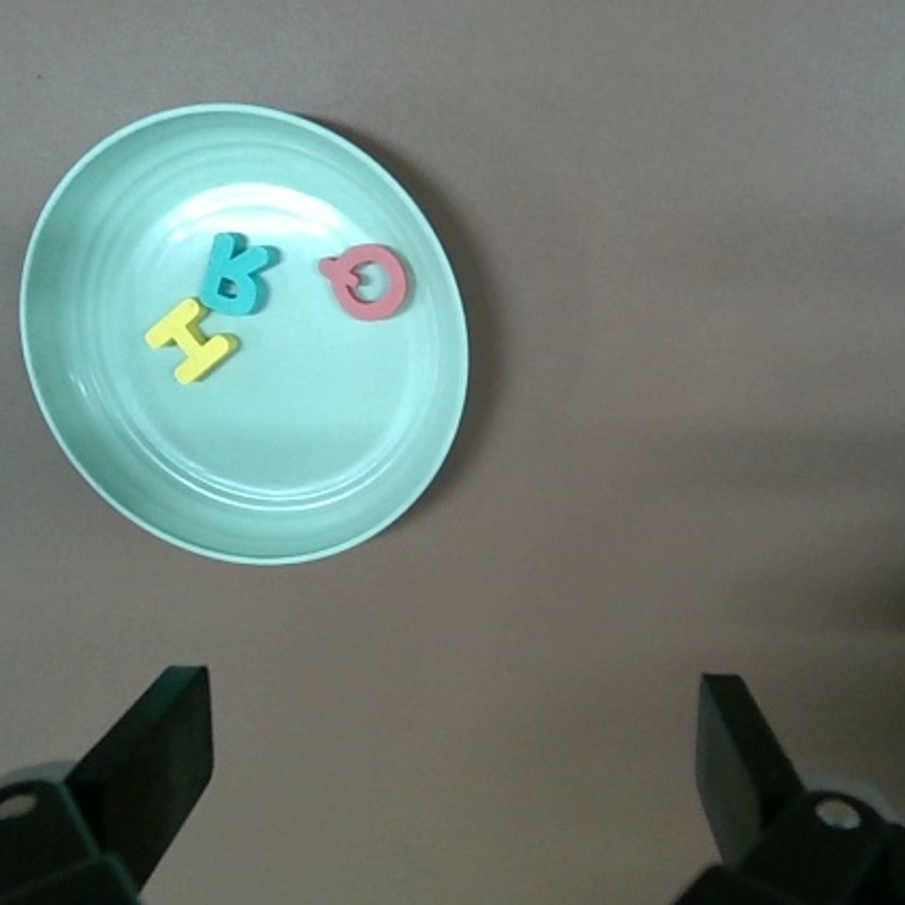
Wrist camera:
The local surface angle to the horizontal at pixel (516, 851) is 0 degrees.
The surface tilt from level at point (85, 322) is 27 degrees.
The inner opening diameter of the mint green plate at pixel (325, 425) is 7.5 inches.
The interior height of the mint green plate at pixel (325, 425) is 0.9 inches.
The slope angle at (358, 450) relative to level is 13 degrees.
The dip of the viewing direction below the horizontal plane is 69 degrees.
